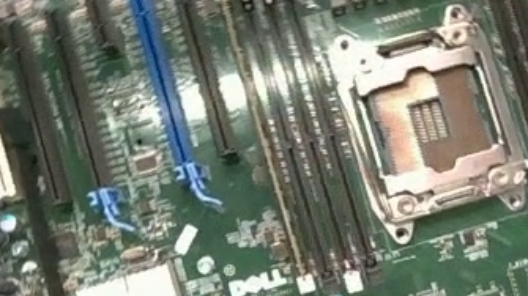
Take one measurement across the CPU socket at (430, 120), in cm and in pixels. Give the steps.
Physical span ≈ 8.4 cm
Edge pixels: (406, 36), (455, 207)
Span in the image = √((455 - 406)² + (207 - 36)²) = 178 px
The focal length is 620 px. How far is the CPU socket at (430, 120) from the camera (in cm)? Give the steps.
Distance from the camera = focal length · physical span / span in the image = 620 · 8.4 / 178 = 29.3 cm
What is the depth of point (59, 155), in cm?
29.2
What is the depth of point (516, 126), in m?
0.30
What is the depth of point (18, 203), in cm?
28.9
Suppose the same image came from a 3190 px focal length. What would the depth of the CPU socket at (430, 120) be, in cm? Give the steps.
Distance from the camera = focal length · physical span / span in the image = 3190 · 8.4 / 178 = 150.5 cm
